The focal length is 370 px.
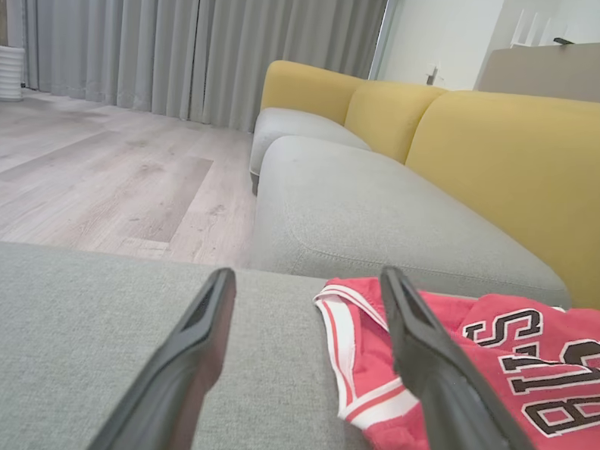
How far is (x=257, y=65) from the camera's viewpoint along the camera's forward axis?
3.373 meters

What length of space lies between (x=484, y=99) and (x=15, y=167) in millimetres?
1789

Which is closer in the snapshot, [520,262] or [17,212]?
[520,262]

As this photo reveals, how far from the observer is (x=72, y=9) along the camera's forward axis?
306.3 cm

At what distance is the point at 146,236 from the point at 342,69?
2.832 meters

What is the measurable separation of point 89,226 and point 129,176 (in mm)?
573

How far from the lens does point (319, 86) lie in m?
2.669

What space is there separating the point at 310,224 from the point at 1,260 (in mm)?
421

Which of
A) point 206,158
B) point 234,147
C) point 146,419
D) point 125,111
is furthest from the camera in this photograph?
point 125,111

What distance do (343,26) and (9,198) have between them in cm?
300.0

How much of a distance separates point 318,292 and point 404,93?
1.656m

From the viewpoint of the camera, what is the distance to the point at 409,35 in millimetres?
2665

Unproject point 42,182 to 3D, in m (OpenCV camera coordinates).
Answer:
(-0.987, -0.164, 1.419)

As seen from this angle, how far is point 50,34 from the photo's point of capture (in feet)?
10.173

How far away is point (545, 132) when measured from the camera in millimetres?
879

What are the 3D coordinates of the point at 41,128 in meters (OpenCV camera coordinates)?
(-1.476, -0.552, 2.131)

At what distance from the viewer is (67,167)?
162.3cm

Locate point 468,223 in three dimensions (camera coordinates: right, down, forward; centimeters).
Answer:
(36.0, -0.2, 78.6)

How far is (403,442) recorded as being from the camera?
176 mm

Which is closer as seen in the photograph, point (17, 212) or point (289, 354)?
point (289, 354)

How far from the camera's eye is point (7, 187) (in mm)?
1311

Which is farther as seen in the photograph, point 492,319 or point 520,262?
point 520,262

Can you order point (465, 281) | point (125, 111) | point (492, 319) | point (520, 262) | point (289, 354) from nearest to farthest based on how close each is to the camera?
1. point (289, 354)
2. point (492, 319)
3. point (465, 281)
4. point (520, 262)
5. point (125, 111)
